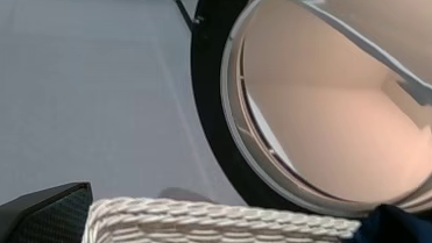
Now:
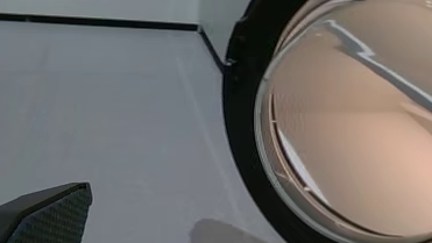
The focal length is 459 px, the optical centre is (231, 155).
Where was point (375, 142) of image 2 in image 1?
[344, 105]
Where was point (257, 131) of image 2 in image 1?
[223, 86]
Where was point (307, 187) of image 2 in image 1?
[272, 150]
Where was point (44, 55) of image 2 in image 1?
[10, 14]
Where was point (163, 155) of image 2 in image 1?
[131, 121]
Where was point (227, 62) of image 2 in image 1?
[196, 19]
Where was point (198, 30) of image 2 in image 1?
out of view
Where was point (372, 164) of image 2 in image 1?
[339, 128]
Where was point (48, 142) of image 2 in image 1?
[11, 104]
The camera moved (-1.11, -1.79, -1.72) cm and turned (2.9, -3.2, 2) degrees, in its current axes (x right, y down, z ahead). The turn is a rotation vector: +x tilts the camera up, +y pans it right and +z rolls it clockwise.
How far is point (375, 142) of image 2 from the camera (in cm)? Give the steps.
Same point in image 1: (344, 105)
Lens distortion: small
Without the rotation = (344, 105) rotated by (-2.9, 3.2, -2) degrees = (370, 123)
Parallax in y = 123 − 142 = -19 px
Pixels from centre = 123 − 155 = -32 px
Depth = (focal length × move down − pixels from centre × move ahead) / parallax = (459 × (-1.79) − (-32) × (-1.72)) / (-19) = (-821.61 − 55.04) / (-19) = -876.65 / (-19) = 46.1 cm
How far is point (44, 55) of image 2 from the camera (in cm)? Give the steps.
Same point in image 1: (10, 14)
Lens distortion: small
Without the rotation = (10, 14) rotated by (-2.9, 3.2, -2) degrees = (39, 49)
Parallax in y = 49 − 55 = -6 px, too small to triangulate
Estimated depth ≈ 152.7 cm
